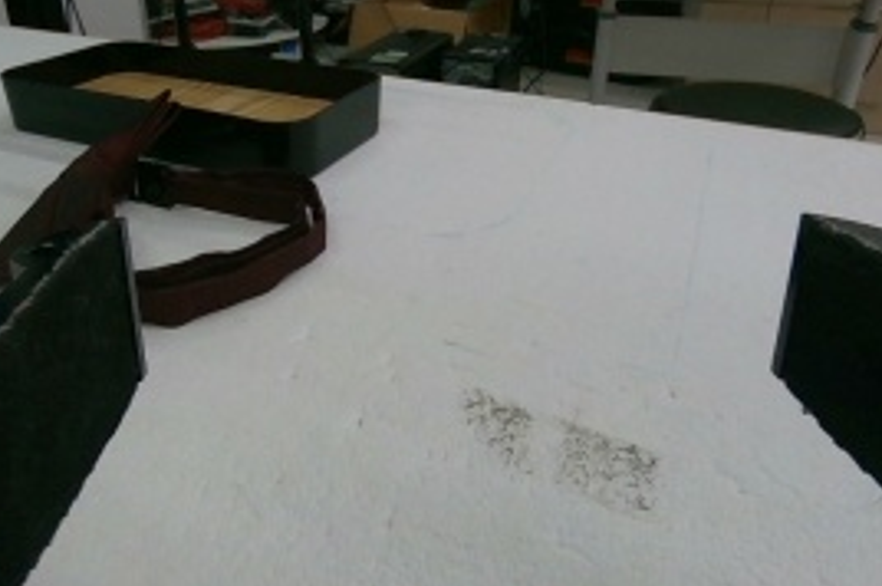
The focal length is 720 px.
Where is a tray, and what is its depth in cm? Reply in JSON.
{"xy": [268, 130], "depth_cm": 31.9}
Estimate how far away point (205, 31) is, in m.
2.77
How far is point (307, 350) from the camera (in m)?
0.22
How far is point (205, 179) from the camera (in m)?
0.30
